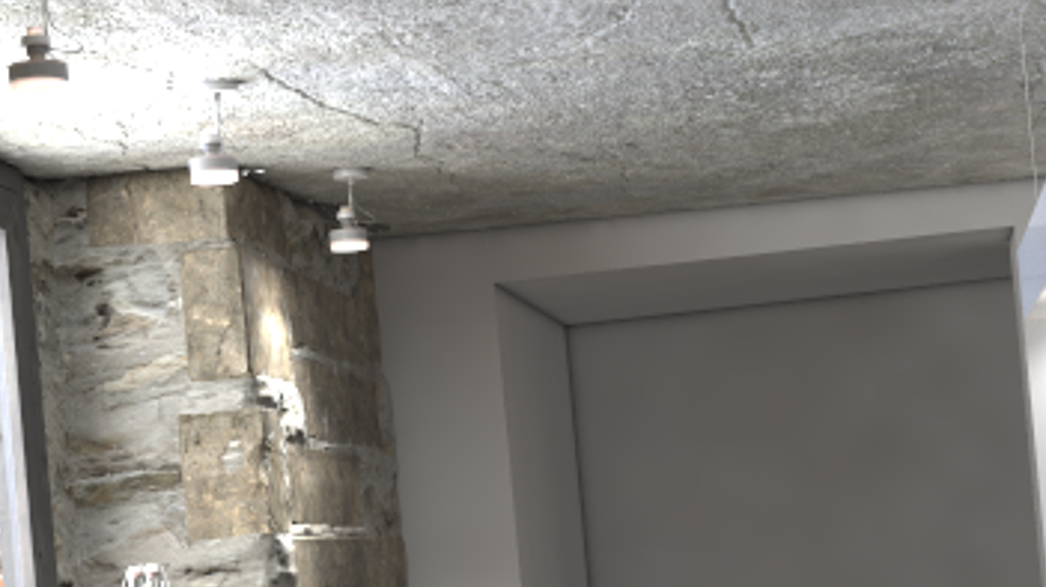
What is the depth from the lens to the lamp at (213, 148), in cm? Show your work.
Edge pixels: (218, 78), (213, 187)
Actual size across the view ≈ 17.7 cm
Size in the image = √((218 - 213)² + (187 - 78)²) = 109 px
Focal length ≈ 2640 px
Distance from the camera = focal length · actual size / size in the image = 2640 · 17.7 / 109 = 428.7 cm
